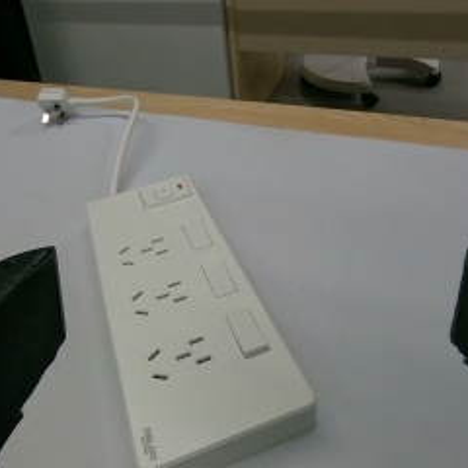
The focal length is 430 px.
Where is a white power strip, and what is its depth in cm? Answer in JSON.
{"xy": [219, 400], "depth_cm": 19.9}
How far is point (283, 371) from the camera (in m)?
0.206
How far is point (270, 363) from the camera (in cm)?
21.0
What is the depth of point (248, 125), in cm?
44.7
